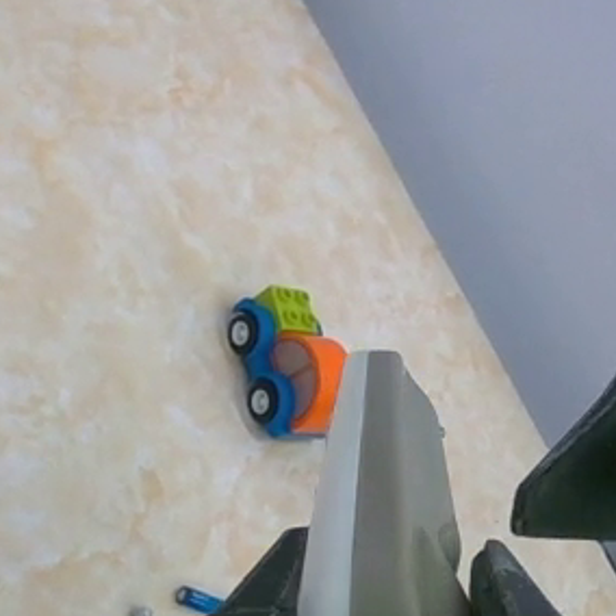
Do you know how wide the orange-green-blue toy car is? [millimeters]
It measures about 64 mm.

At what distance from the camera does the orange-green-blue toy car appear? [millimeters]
587 mm or so.

